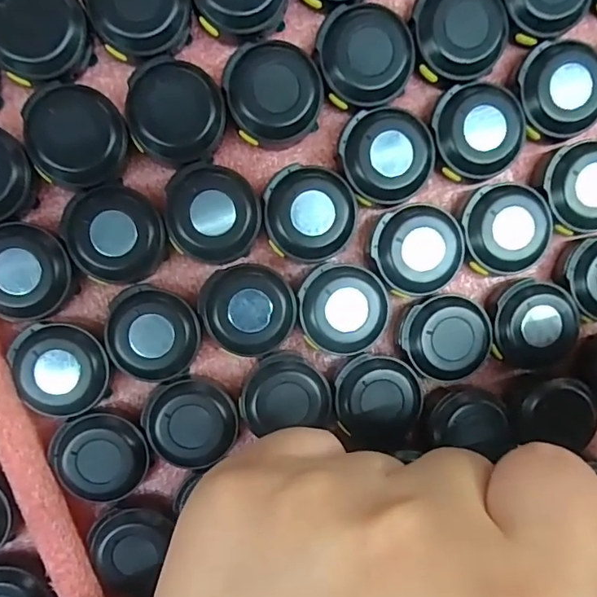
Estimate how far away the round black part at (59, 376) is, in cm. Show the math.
Edges: (11, 370), (111, 370)
Actual span ≈ 3.2 cm
Span in the image = 111 − 11 = 100 px
Focal length ≈ 520 px
Distance from the camera = focal length × actual span / span in the image = 520 × 3.2 / 100 = 16.6 cm
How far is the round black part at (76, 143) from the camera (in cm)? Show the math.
Edges: (23, 137), (129, 137)
Actual span ≈ 3.2 cm
Span in the image = 129 − 23 = 106 px
Distance from the camera = focal length × actual span / span in the image = 520 × 3.2 / 106 = 15.7 cm
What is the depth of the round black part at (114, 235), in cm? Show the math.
Edges: (61, 233), (166, 233)
Actual span ≈ 3.2 cm
Span in the image = 166 − 61 = 105 px
Distance from the camera = focal length × actual span / span in the image = 520 × 3.2 / 105 = 15.8 cm
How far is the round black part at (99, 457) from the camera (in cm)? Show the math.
Edges: (49, 457), (150, 457)
Actual span ≈ 3.3 cm
Span in the image = 150 − 49 = 101 px
Distance from the camera = focal length × actual span / span in the image = 520 × 3.3 / 101 = 17.0 cm
